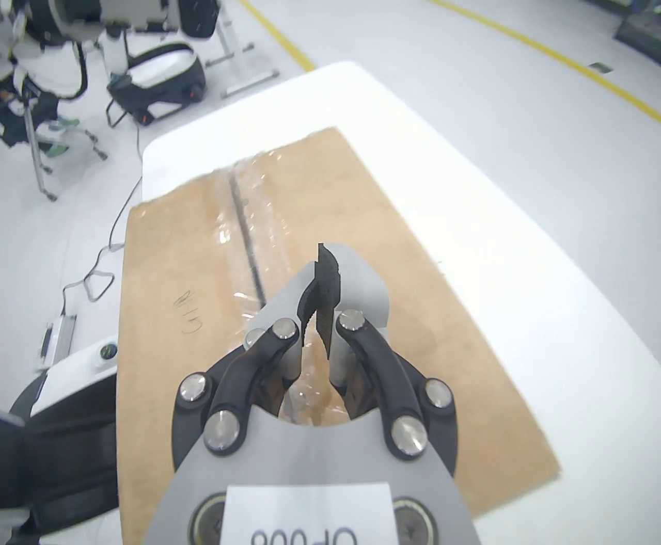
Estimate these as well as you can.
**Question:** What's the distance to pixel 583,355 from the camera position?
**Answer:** 25.4 cm, roughly.

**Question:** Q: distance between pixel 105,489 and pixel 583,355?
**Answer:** approx 96.0 cm

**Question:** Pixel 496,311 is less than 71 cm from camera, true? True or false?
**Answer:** true

